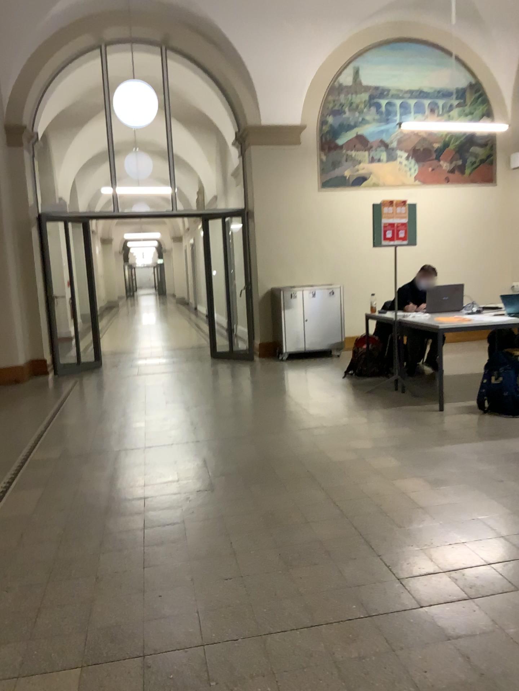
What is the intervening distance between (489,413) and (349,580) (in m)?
2.70

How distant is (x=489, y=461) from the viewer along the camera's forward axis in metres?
3.52

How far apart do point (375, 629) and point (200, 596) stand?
0.68m

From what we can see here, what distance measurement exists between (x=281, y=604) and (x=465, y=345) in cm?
323

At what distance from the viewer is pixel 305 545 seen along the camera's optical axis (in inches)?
102

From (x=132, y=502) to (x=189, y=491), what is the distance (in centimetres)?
32

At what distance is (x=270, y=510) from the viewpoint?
2994mm

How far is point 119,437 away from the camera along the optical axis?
4449 millimetres

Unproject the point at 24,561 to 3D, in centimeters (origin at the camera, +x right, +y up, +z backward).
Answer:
(-105, -101, -259)

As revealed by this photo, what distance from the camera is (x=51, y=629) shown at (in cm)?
209

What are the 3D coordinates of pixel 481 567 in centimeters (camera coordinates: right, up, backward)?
(90, -93, -233)

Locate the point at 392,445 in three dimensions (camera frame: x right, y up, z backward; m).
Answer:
(0.91, -0.73, -3.94)

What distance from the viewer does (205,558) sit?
2523mm

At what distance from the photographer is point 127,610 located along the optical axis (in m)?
2.17

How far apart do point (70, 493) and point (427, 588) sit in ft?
6.86

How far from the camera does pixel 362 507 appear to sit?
296cm

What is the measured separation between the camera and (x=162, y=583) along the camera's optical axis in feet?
7.70
